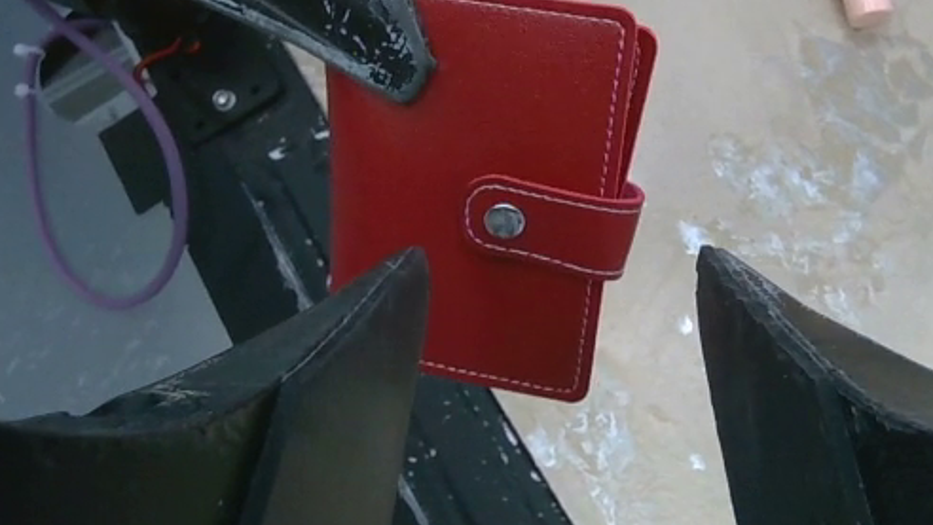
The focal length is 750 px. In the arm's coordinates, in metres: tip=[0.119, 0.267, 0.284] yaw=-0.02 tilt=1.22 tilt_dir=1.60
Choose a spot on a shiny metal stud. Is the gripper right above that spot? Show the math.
Shiny metal stud: pixel (505, 220)
Where the gripper would land: (575, 295)
Offset right in the picture: about -0.015 m
Offset up in the picture: about 0.016 m
Picture right, in the arm's axes = (cos(yaw), sin(yaw)) = (cos(-0.02), sin(-0.02)) = (1.000, -0.020)
Picture up, in the arm's axes = (-sin(yaw), cos(yaw)) = (0.020, 1.000)
Move = offset right * picture right + offset up * picture up = -0.015 * (1.000, -0.020) + 0.016 * (0.020, 1.000) = (-0.015, 0.016) m
New position = tip + move = (0.119, 0.267) + (-0.015, 0.016) = (0.104, 0.283) m
Length of the move = sqrt((-0.015)^2 + 0.016^2) = 0.022 m
Lined up (within 0.02 m)? 0.022 >= 0.02, so no
